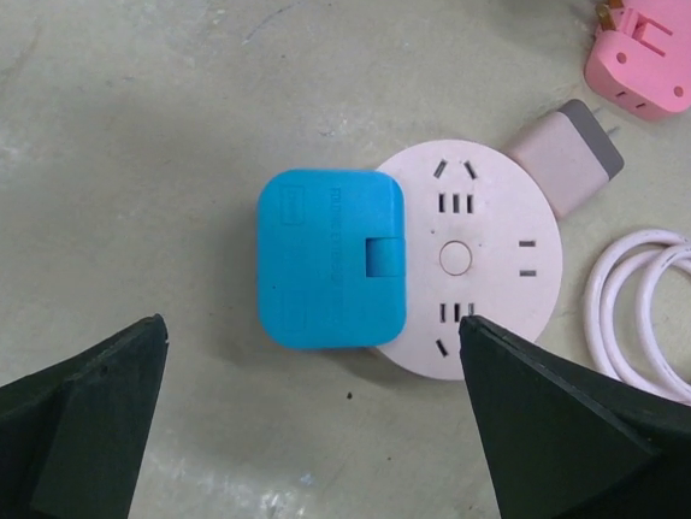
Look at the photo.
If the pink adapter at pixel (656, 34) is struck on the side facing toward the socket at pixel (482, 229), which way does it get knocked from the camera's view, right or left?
right

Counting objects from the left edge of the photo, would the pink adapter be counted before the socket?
no

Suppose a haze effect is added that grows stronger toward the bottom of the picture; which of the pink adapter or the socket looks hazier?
the socket

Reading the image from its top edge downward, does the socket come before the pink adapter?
no

